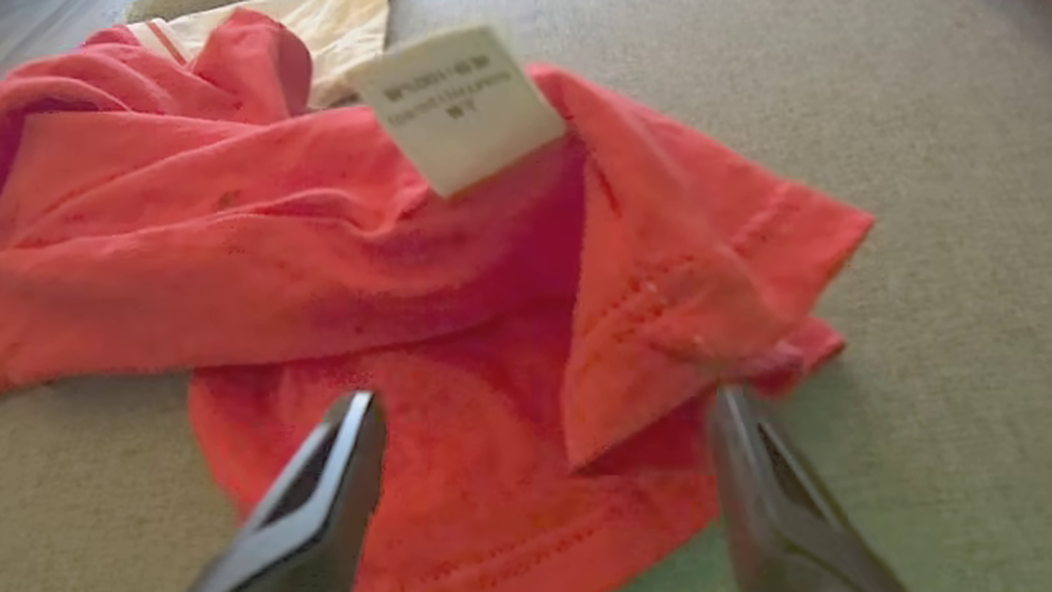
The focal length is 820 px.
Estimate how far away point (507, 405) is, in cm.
17.0
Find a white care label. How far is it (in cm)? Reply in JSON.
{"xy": [457, 106], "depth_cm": 13.9}
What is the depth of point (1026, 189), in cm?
18.9
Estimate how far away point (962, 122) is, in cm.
20.9
